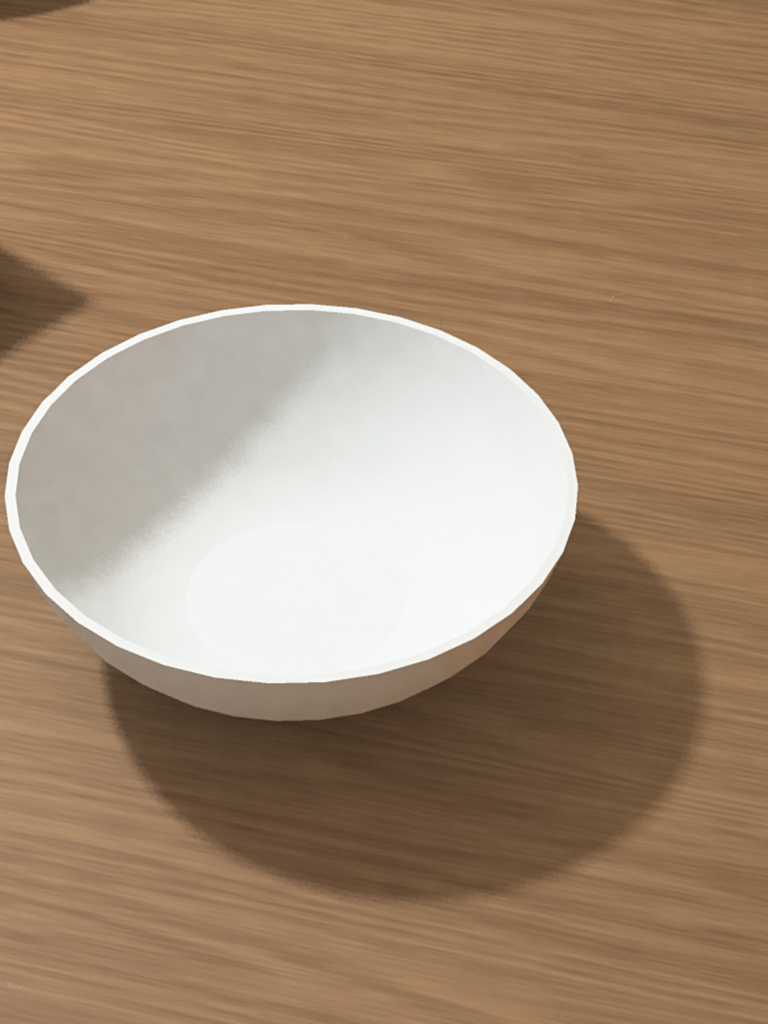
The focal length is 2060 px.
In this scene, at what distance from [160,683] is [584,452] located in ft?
0.681

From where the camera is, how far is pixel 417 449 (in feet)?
2.268

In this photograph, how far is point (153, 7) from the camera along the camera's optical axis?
95.5 cm

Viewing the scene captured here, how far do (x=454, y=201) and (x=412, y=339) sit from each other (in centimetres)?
17.0

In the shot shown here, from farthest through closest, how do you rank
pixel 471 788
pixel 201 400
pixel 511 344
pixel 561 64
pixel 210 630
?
1. pixel 561 64
2. pixel 511 344
3. pixel 201 400
4. pixel 210 630
5. pixel 471 788

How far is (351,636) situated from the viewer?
2.135 ft

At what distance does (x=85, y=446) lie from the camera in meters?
0.666

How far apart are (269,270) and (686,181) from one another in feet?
0.599

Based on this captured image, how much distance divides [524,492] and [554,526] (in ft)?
0.105

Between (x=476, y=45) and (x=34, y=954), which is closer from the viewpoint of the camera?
(x=34, y=954)

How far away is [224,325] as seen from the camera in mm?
689

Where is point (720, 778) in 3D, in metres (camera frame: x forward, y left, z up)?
(0.615, -0.100, -0.080)

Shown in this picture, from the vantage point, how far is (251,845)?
0.594 meters

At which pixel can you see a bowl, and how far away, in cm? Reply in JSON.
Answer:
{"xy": [291, 507], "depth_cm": 69.4}

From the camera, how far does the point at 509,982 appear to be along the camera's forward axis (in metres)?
0.560

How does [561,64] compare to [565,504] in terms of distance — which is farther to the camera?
[561,64]

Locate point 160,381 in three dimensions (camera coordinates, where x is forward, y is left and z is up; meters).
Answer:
(0.685, 0.074, 0.043)

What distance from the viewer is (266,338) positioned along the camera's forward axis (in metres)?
0.694
